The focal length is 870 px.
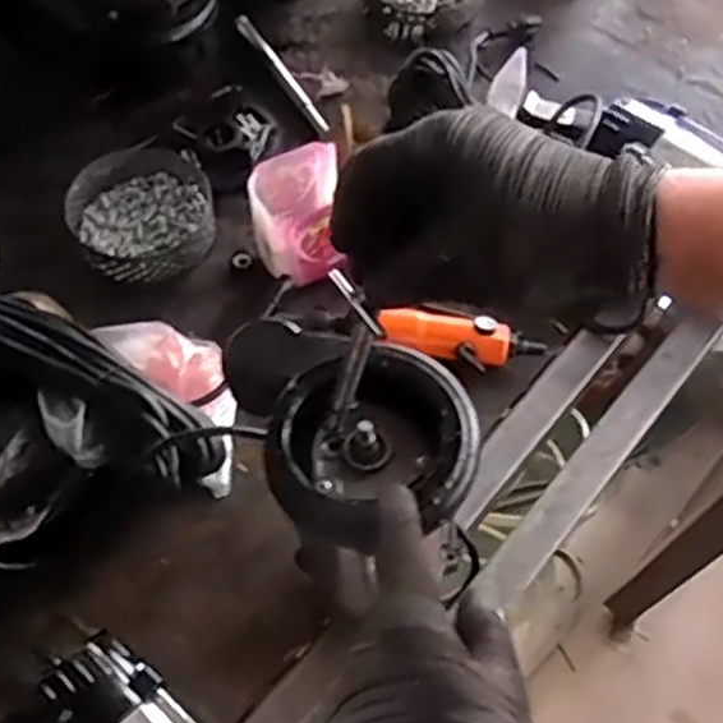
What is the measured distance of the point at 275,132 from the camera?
2.965ft

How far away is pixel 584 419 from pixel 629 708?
0.47 metres

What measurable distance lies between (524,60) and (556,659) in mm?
928

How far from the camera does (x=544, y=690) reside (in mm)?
1368

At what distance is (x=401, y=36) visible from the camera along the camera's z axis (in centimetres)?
99.5

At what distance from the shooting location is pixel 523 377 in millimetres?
773

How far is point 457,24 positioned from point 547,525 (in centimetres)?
59.9

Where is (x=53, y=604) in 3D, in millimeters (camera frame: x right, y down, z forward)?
(-230, 182, 647)

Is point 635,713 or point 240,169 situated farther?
point 635,713

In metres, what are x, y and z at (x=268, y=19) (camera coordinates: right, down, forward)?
(-0.106, -0.392, 1.011)

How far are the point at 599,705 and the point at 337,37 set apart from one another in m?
1.08

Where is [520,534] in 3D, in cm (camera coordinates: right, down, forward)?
(12.9, 14.0, 70.6)

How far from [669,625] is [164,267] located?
1.09m

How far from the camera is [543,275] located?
357 millimetres

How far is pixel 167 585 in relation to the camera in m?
0.69

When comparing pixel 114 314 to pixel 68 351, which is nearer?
pixel 68 351

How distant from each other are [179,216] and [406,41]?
0.35 meters

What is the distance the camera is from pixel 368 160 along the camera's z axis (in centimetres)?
38.4

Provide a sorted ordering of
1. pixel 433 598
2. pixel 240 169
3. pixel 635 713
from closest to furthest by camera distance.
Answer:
pixel 433 598 → pixel 240 169 → pixel 635 713

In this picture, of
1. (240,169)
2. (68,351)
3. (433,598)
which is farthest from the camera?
(240,169)

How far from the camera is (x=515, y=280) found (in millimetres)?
361

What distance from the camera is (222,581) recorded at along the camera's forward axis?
0.70m

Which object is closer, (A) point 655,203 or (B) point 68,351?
(A) point 655,203
